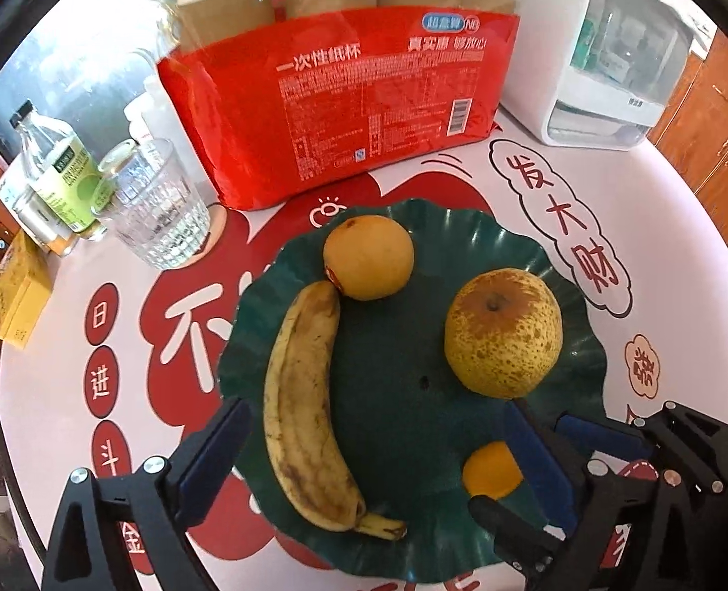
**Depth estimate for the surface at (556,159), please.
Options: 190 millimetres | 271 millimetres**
271 millimetres

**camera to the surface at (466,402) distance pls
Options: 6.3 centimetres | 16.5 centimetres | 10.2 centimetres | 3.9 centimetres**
16.5 centimetres

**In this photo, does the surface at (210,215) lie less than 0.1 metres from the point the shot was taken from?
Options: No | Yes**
No

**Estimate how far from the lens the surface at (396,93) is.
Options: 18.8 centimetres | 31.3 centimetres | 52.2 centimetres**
18.8 centimetres

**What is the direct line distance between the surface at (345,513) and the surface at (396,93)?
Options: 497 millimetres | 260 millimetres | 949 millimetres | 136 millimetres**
260 millimetres

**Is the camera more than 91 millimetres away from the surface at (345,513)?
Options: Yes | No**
Yes

